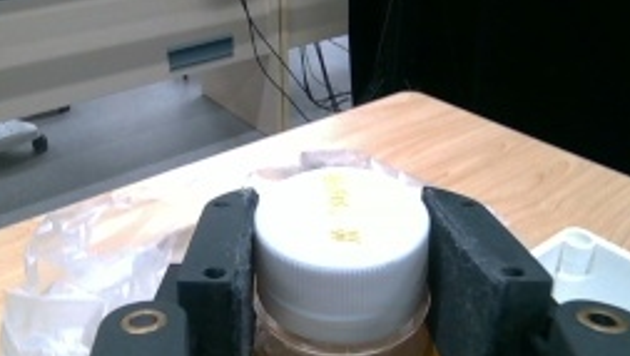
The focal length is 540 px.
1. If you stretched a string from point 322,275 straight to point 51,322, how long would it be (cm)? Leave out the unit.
24.2
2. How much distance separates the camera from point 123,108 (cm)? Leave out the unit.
213.7
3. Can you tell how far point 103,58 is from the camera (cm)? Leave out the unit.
142.1
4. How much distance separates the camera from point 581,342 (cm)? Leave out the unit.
6.4
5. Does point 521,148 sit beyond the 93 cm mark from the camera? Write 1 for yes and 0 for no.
0
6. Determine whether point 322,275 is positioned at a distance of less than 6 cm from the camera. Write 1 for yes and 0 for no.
0
